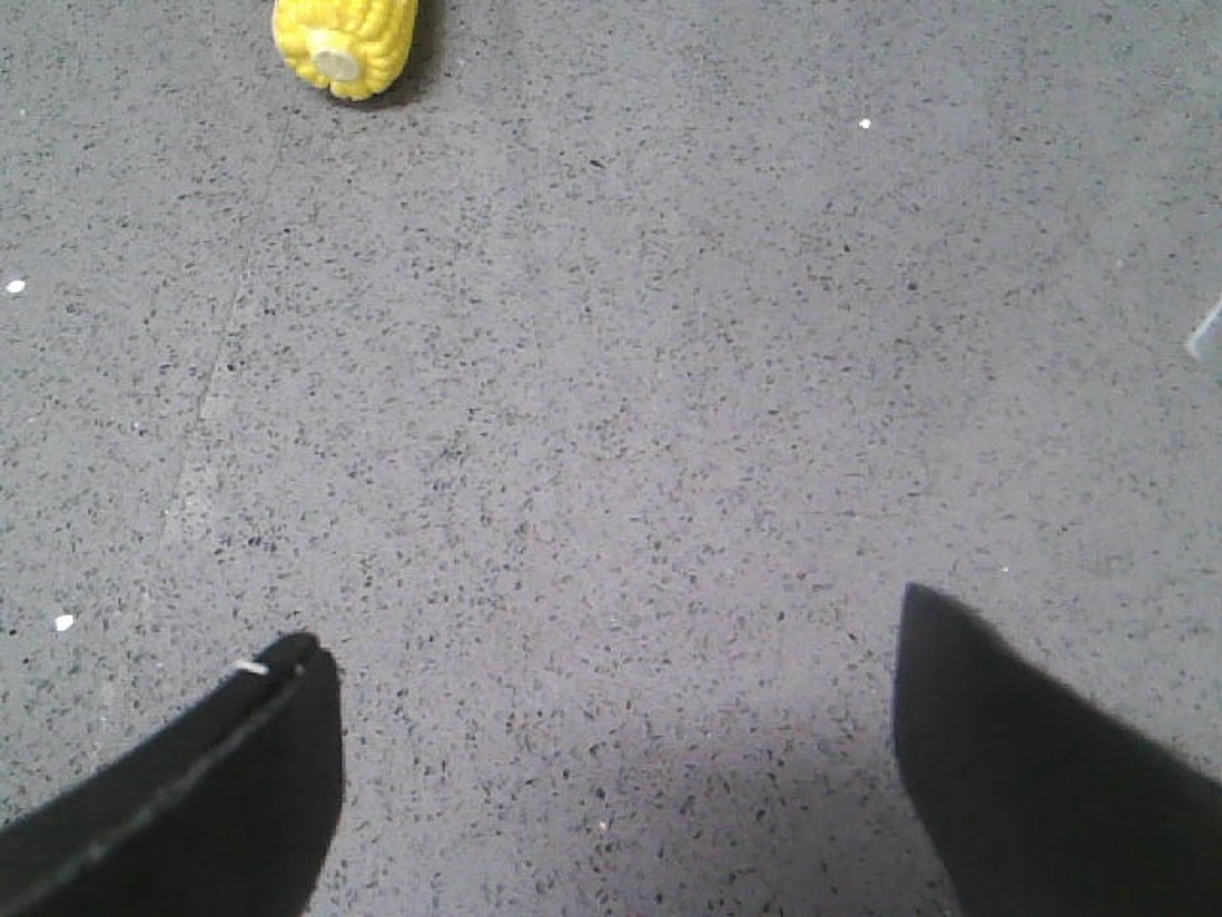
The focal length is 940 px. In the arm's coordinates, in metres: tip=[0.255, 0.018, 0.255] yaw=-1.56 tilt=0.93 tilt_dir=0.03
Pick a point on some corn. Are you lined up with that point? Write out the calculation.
Corn: at (346, 46)
Going straight down, the gripper lands at: (650, 874)
Error right in the picture ≈ -0.101 m
Error up in the picture ≈ 0.276 m
Picture right, in the arm's axes = (cos(yaw), sin(yaw)) = (cos(-1.56), sin(-1.56)) = (0.011, -1.000)
Picture up, in the arm's axes = (-sin(yaw), cos(yaw)) = (1.000, 0.011)
Move = error right × picture right + error up × picture up = -0.101 × (0.011, -1.000) + 0.276 × (1.000, 0.011) = (0.275, 0.104) m
Goal = tip + move = (0.255, 0.018) + (0.275, 0.104) = (0.530, 0.122) m
Length of the move = √(0.275² + 0.104²) = 0.294 m
Lined up (within 0.02 m)? 0.294 ≥ 0.02, so no
